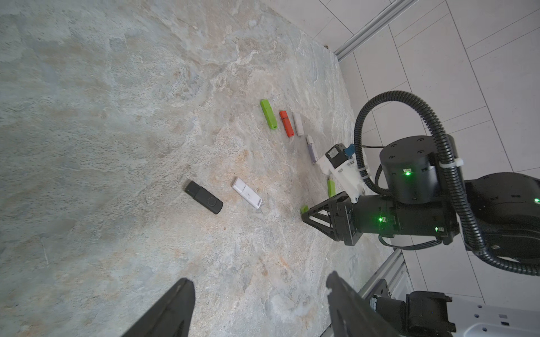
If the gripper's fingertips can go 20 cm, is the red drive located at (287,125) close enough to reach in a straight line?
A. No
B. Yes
A
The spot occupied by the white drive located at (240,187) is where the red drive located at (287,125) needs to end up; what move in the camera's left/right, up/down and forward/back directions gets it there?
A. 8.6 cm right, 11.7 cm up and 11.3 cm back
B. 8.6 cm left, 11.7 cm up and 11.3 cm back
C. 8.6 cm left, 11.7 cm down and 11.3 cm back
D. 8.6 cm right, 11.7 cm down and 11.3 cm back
C
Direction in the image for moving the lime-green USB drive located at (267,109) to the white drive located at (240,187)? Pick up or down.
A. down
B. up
A
